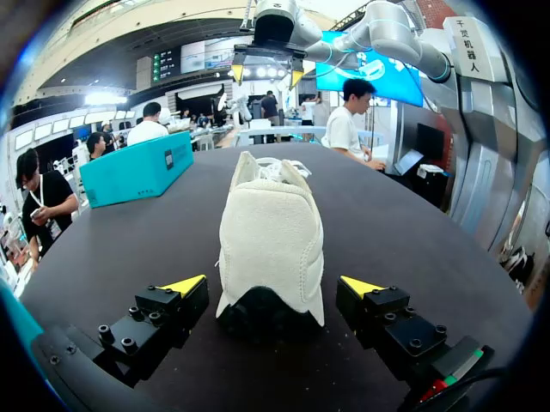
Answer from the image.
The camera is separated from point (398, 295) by 0.060 m.
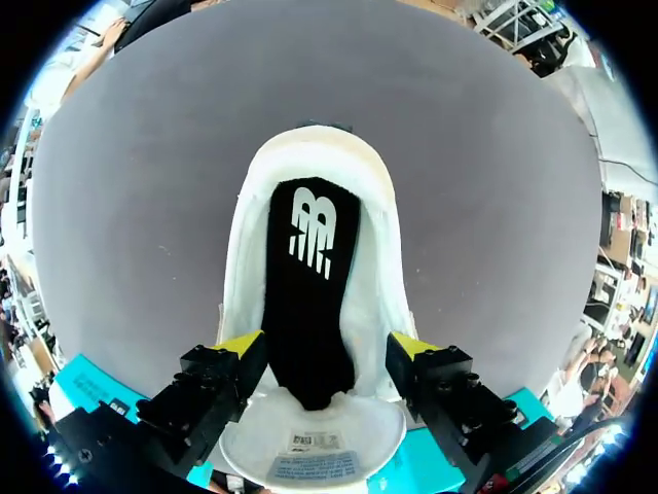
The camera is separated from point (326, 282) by 0.148 m.
